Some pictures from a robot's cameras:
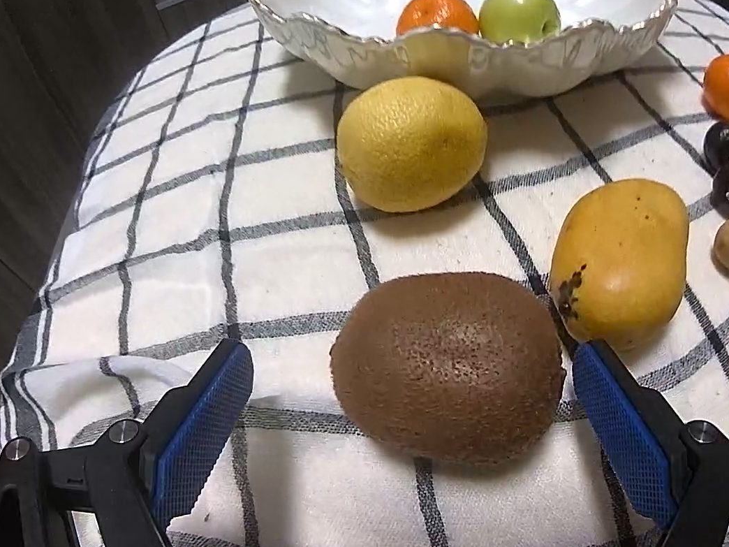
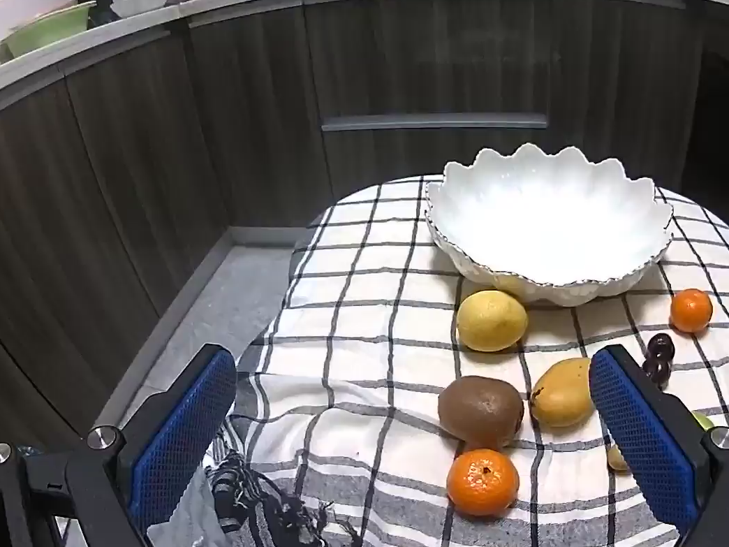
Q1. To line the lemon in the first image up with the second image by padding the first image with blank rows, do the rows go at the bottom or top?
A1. Top

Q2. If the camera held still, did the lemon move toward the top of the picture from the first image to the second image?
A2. No

